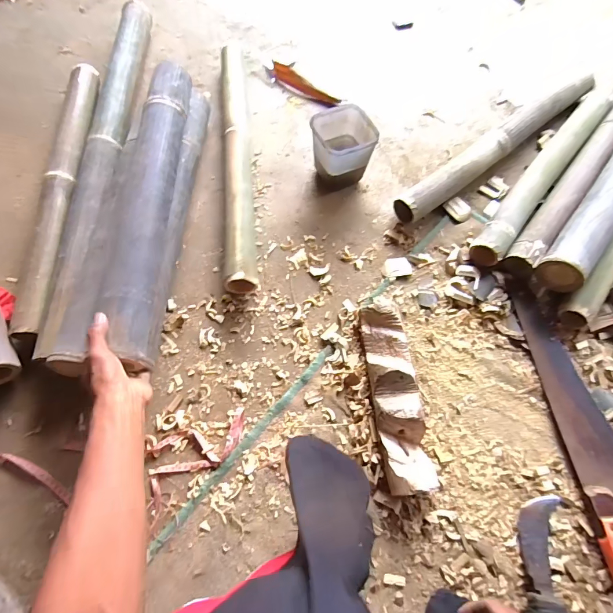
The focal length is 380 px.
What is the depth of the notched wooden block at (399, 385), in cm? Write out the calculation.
Edges: (375, 301), (415, 494)
Real size ≈ 33.2 cm
Size in pixels = √((415 − 375)² + (494 − 301)²) = 197 px
Distance from the camera = focal length × real size ÷ size in pixels = 380 × 33.2 ÷ 197 = 64.0 cm
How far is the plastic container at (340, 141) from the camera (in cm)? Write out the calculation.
Edges: (342, 104), (342, 188)
Real size ≈ 17.7 cm
Size in pixels = 188 − 104 = 84 px
Distance from the camera = focal length × real size ÷ size in pixels = 380 × 17.7 ÷ 84 = 80.1 cm
